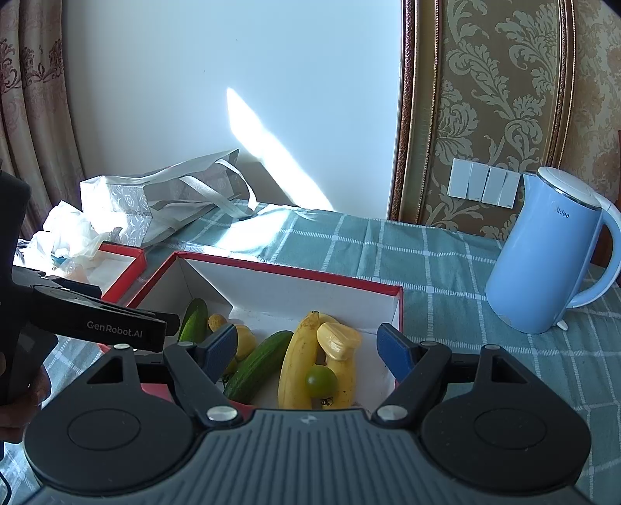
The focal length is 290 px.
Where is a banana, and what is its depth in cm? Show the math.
Pixel: (300, 356)
Edge pixels: (284, 358), (314, 361)
Span in pixels = √((314 − 284)² + (361 − 358)²) = 30 px
Real span ≈ 3.3 cm
Depth = focal length × real span / span in pixels = 290 × 3.3 / 30 = 31.9 cm
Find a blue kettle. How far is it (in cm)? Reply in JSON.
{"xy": [542, 263], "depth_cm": 30.7}
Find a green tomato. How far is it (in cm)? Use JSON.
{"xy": [322, 383], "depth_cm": 26.2}
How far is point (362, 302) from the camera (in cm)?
34.6
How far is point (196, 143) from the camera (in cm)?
78.8
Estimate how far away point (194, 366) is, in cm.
7.8
